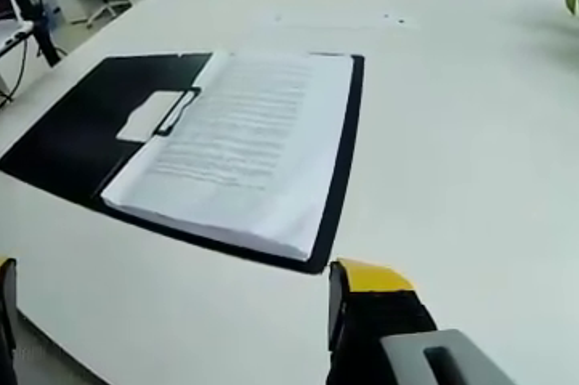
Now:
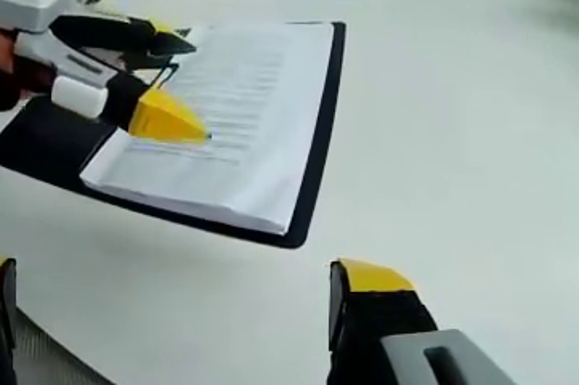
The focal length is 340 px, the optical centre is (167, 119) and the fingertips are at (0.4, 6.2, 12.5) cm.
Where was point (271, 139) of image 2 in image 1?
[294, 167]
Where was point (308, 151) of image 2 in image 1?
[330, 179]
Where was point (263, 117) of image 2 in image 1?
[286, 146]
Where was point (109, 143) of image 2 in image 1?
[131, 164]
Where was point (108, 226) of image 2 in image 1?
[125, 244]
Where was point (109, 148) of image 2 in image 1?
[131, 169]
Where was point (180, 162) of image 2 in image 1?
[203, 187]
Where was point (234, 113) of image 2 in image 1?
[257, 140]
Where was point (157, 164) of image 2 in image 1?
[181, 187]
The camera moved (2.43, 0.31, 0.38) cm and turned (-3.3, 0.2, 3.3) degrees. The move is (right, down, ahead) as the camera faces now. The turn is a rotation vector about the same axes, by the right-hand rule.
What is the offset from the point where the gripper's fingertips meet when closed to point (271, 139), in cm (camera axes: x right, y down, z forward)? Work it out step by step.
In image 1: (294, 167)
Lens distortion: too large to triangulate
Depth ~ 29.1 cm
Right of the camera ~ 9.2 cm
Down from the camera ~ 1.7 cm
From the fingertips = (right, down, depth) - fingertips = (9.2, 1.7, 29.1) - (0.4, 6.2, 12.5) = (8.8, -4.5, 16.6) cm
Between the fingers? no
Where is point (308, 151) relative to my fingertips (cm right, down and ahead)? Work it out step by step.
In image 1: (330, 179)
Lens distortion: too large to triangulate
Depth ~ 27.2 cm
Right of the camera ~ 12.1 cm
Down from the camera ~ 2.7 cm
From the fingertips = (right, down, depth) - fingertips = (12.1, 2.7, 27.2) - (0.4, 6.2, 12.5) = (11.7, -3.5, 14.7) cm
Between the fingers? no
